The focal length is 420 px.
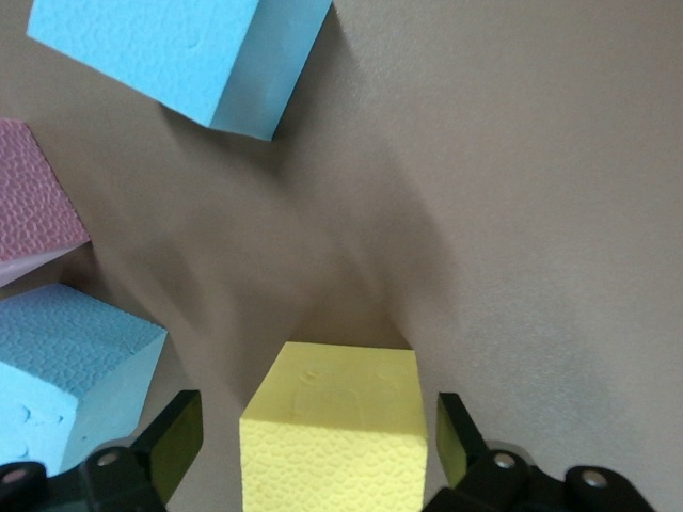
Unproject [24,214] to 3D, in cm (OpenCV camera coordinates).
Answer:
(-12.8, -1.8, 16.4)

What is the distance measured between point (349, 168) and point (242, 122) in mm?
51

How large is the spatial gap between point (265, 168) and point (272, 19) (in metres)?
0.07

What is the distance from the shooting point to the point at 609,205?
165 millimetres

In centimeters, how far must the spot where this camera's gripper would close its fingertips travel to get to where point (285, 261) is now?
6.7

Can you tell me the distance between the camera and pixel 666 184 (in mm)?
161

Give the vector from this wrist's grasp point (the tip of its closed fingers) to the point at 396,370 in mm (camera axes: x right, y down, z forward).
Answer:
(31, -18, 3)

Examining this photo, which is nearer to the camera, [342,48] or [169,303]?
[342,48]

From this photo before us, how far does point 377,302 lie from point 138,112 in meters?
0.13

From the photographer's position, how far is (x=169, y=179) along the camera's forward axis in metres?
0.18

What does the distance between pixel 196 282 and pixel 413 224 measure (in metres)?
0.10

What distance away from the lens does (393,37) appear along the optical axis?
160mm

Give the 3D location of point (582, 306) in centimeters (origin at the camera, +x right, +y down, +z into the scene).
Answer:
(10.1, 2.0, 17.4)

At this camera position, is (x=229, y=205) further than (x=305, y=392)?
Yes

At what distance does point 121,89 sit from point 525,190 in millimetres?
175

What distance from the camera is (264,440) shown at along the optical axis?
5.23 inches

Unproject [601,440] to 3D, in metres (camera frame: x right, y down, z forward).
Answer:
(0.117, 0.082, 0.187)

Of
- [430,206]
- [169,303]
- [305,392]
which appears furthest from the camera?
[169,303]

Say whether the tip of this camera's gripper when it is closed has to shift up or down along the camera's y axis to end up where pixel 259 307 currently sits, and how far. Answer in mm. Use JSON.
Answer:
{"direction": "up", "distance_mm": 41}

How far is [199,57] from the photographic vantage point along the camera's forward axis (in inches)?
4.41

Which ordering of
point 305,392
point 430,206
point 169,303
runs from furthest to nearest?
point 169,303 → point 430,206 → point 305,392

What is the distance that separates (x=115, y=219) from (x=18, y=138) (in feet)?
0.17

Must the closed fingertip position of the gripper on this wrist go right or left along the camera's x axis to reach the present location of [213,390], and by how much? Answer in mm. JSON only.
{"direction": "left", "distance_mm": 54}

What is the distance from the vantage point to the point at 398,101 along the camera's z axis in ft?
0.54

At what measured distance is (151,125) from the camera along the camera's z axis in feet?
0.58

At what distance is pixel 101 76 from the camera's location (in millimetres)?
175
